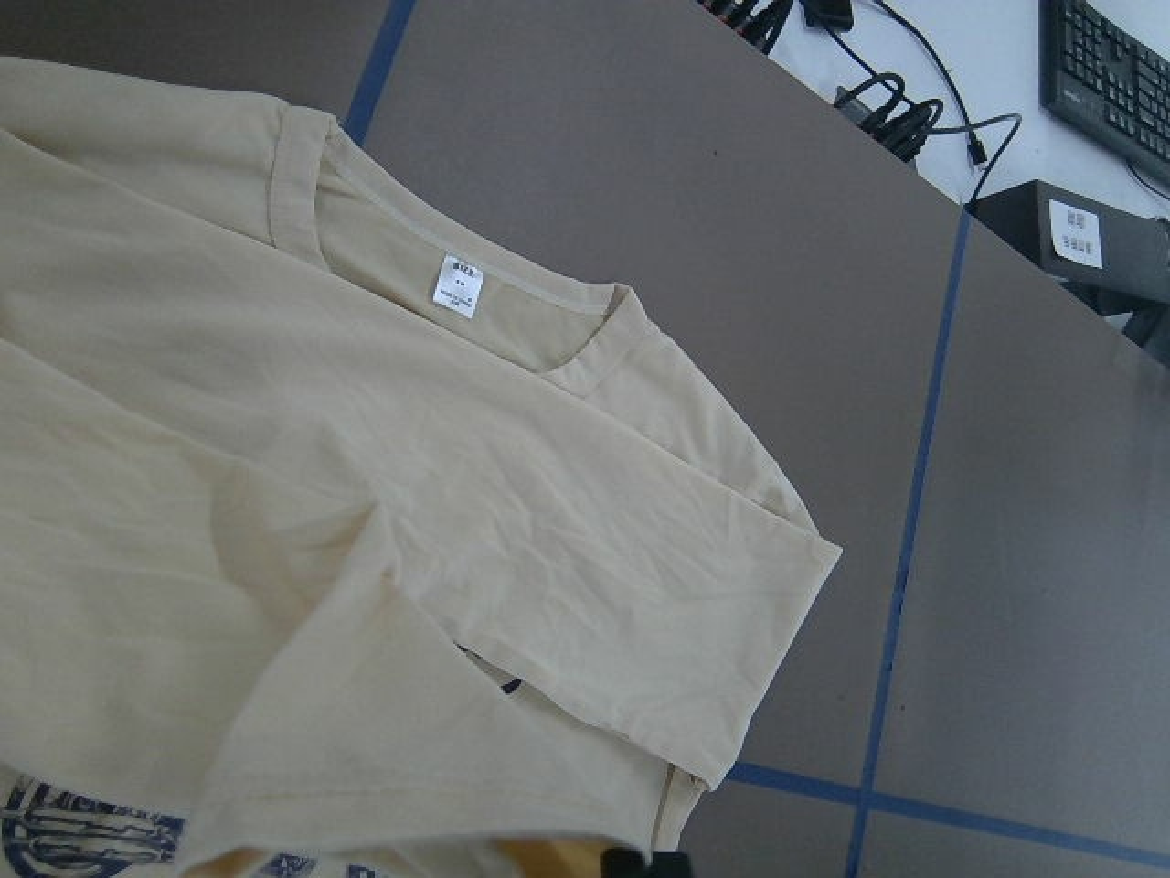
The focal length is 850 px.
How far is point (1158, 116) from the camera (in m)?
0.952
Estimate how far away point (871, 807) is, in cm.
50.8
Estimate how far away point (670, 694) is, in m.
0.426
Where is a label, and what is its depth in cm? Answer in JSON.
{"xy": [1074, 227], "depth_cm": 74.8}
